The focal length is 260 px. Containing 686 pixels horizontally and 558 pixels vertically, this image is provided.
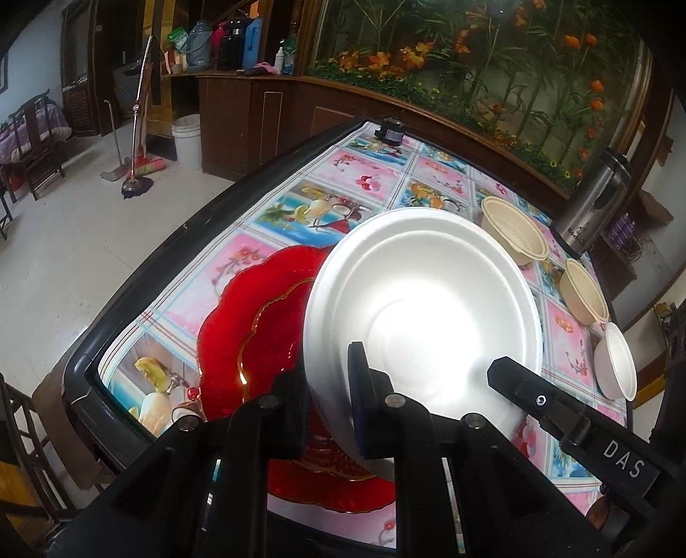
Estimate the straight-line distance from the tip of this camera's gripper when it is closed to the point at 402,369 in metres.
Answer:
0.045

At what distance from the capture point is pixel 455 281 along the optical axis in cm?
14.7

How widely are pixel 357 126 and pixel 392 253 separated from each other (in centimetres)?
59.3

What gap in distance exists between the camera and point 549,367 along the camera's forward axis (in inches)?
9.58

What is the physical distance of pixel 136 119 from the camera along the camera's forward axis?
1.232m

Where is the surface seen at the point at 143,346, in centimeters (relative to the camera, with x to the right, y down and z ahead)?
(-15.7, 5.5, 17.8)

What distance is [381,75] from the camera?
1.019m

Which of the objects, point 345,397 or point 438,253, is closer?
point 345,397

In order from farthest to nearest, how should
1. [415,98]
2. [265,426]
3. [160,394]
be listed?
1. [415,98]
2. [160,394]
3. [265,426]

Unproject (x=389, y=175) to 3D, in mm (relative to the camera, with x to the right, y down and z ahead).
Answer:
(105, -187, 435)

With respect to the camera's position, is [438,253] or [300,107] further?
[300,107]

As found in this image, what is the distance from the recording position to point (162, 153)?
168.5 cm

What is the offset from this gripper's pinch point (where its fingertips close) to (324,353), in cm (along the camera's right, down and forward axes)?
(-0.2, -0.7, -3.2)

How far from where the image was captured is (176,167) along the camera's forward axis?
5.318 feet

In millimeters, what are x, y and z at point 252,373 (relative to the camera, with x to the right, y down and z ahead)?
(-52, 62, 166)

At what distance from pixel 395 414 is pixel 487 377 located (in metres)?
0.085

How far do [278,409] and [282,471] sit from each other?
0.074 metres

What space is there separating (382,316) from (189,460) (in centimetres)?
12.0

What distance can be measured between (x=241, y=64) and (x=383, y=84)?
85.1 centimetres

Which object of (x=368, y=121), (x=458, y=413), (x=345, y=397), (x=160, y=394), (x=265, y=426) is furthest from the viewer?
(x=368, y=121)

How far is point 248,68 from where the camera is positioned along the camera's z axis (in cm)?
110.0

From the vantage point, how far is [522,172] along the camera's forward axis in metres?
1.016

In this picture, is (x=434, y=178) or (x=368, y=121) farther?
(x=368, y=121)

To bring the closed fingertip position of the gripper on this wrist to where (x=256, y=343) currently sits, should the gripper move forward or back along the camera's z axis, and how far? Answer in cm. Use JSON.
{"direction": "forward", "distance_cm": 5.0}

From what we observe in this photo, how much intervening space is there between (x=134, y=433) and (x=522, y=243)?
1.943 ft

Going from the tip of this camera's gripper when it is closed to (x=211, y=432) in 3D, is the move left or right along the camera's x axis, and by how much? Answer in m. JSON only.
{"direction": "left", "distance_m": 0.038}

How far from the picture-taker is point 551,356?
255mm
